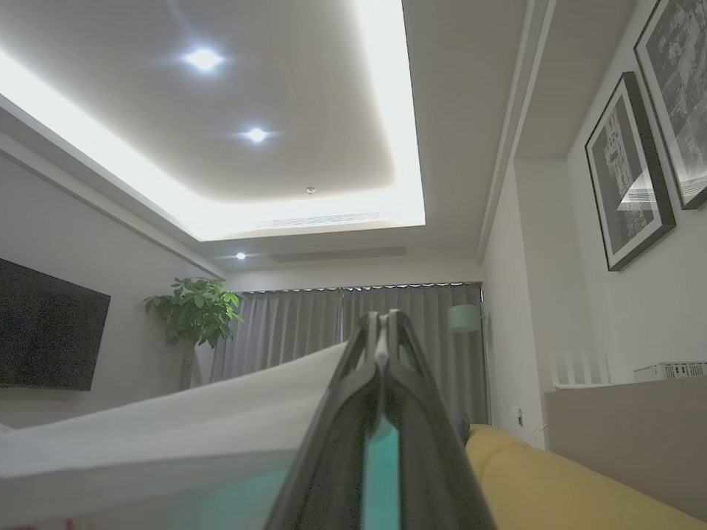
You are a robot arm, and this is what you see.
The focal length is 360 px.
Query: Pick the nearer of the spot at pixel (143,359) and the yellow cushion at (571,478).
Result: The yellow cushion at (571,478) is nearer.
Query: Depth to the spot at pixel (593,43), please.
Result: Approximately 4.5 ft.
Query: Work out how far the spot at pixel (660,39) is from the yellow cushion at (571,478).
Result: The distance is about 4.1 ft.
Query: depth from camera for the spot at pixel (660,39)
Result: Roughly 3.3 ft.
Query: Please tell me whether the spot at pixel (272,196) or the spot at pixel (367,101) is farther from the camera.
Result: The spot at pixel (272,196) is deeper.
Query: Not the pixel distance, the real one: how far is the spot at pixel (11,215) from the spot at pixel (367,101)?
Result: 7.7 ft or so.
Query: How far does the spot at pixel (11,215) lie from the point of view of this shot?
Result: The spot at pixel (11,215) sits about 7.8 ft away.
